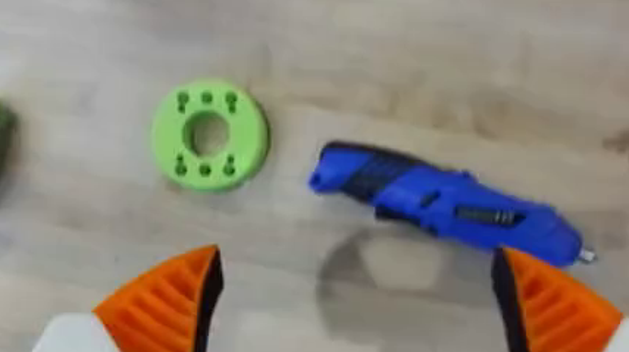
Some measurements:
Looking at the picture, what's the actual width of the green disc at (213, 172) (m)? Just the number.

0.091

